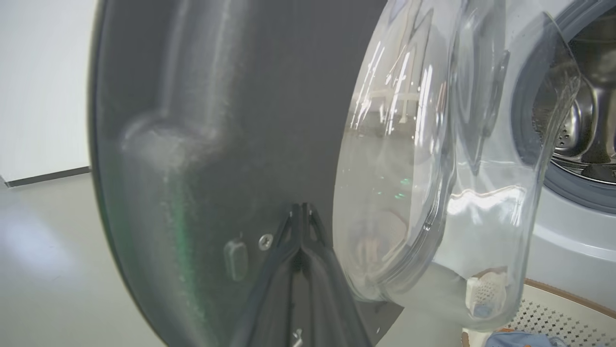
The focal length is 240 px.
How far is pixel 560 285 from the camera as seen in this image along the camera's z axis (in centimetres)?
39.3

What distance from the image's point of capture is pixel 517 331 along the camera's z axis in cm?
42.3

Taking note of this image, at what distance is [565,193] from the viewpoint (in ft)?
1.137

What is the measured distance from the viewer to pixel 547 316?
15.87 inches

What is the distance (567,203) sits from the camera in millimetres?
350

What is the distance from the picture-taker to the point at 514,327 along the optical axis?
446mm

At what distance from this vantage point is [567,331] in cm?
38.6

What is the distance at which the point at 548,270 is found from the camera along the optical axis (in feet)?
1.301
